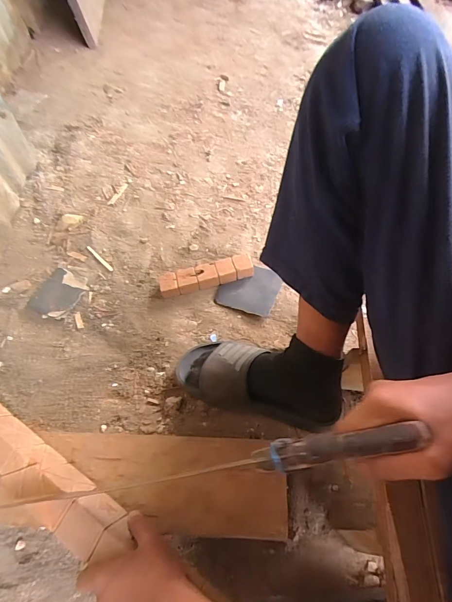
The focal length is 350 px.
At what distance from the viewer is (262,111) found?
1.032 metres

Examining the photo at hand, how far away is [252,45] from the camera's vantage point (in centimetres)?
124.1

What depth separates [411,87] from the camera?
10.88 inches

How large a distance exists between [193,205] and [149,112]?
0.397 metres

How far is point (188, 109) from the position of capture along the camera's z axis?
101.6 centimetres

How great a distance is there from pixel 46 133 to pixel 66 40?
0.503m

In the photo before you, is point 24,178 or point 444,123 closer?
point 444,123

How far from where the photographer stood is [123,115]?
985mm

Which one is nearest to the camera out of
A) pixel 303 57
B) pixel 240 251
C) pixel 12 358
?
pixel 12 358

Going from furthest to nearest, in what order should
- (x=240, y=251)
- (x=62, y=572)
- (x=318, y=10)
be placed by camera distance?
(x=318, y=10) > (x=240, y=251) > (x=62, y=572)

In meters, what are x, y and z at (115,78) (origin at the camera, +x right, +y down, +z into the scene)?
(-0.346, -0.701, 1.088)

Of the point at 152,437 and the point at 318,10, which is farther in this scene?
the point at 318,10

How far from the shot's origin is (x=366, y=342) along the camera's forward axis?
1.546 feet

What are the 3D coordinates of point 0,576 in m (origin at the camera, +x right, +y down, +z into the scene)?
(-0.288, 0.352, 0.442)

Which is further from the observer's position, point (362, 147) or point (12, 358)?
point (12, 358)

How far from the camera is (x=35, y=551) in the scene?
18.07 inches

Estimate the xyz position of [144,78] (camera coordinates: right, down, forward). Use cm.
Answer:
(-25.7, -69.8, 108.5)

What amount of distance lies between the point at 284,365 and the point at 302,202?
0.240 metres

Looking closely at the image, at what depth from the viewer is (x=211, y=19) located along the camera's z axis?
1.368 m

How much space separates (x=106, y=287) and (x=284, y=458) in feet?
1.710

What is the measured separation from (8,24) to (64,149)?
1.807 ft

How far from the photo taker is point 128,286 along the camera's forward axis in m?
0.696

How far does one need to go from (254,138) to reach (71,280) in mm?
643
